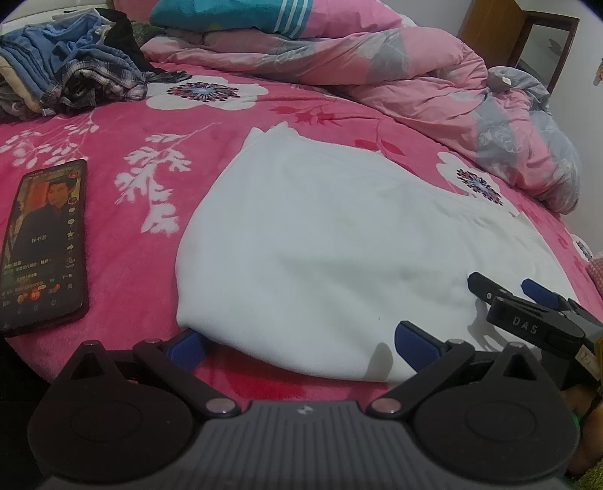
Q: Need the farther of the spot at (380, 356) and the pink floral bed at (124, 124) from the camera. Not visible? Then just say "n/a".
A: pink floral bed at (124, 124)
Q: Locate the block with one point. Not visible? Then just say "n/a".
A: n/a
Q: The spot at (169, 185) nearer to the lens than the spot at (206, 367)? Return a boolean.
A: False
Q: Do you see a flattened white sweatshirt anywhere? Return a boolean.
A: True
